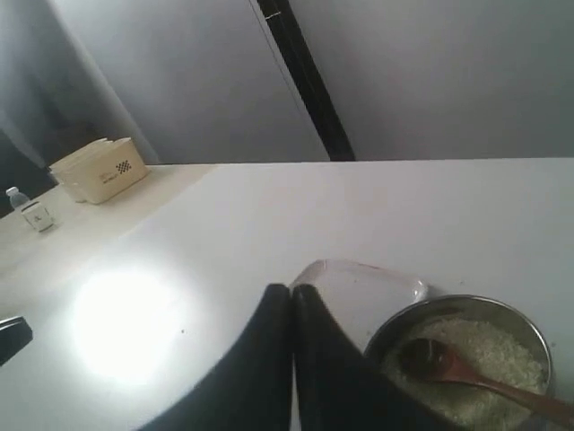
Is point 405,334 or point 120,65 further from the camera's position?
point 120,65

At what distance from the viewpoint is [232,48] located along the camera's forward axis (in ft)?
4.762

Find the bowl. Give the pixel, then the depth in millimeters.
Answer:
[448, 305], 387 millimeters

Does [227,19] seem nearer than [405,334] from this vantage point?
No

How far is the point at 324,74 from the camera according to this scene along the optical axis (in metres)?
1.387

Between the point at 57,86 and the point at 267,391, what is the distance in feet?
11.606

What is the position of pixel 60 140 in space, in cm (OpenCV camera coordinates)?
(-176.2, -43.9, 349.1)

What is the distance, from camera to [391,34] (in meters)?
1.138

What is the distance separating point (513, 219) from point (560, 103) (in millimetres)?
581

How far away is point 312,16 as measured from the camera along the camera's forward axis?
4.184ft

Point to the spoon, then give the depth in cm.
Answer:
(483, 382), 31.6 cm

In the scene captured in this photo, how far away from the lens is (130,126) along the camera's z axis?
8.454ft

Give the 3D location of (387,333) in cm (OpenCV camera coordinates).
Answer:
(8.9, 12.0, 38.8)

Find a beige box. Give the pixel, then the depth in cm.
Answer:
[99,170], 164.9 cm

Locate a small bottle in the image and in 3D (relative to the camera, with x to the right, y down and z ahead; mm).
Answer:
(34, 214), at (-934, 65, 1660)

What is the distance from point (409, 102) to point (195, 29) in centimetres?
79.4

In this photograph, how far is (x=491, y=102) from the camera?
1.067 metres

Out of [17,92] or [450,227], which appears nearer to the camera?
[450,227]

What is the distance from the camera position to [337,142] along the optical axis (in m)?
1.464

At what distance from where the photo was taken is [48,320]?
3.018ft

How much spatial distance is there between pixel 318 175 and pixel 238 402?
0.851 meters
